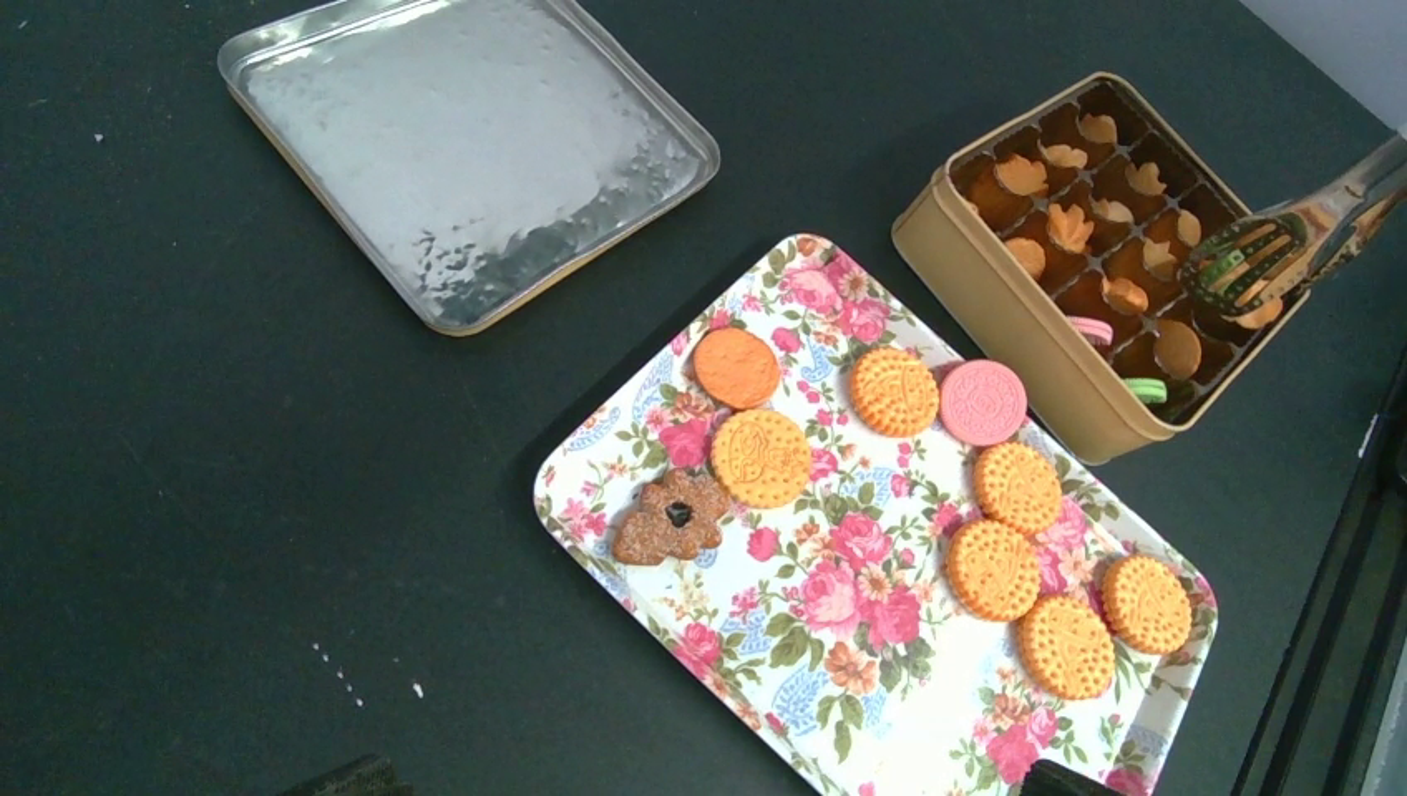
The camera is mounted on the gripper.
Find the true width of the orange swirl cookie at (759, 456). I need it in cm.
4.7 cm.
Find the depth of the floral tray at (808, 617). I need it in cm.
31.9 cm.
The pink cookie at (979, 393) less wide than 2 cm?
No.
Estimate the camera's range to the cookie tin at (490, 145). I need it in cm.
36.6 cm.
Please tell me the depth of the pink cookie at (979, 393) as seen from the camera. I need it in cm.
37.3 cm.
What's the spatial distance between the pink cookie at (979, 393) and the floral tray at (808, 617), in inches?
5.8 in.
